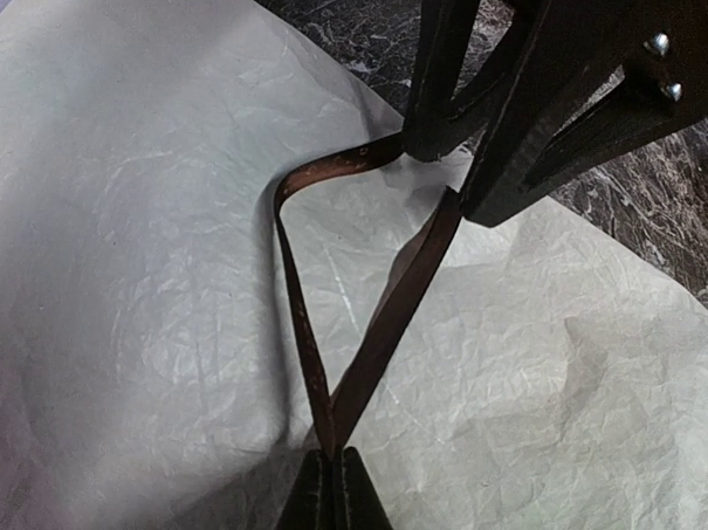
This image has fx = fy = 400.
1. If the wrist turned the camera toward the paper at pixel column 225, row 94, would it be turning right or left?
left
2. Which side edge of the image, right or left, would the paper at pixel column 225, row 94 reach first if pushed sideways along the shortest route out?
left
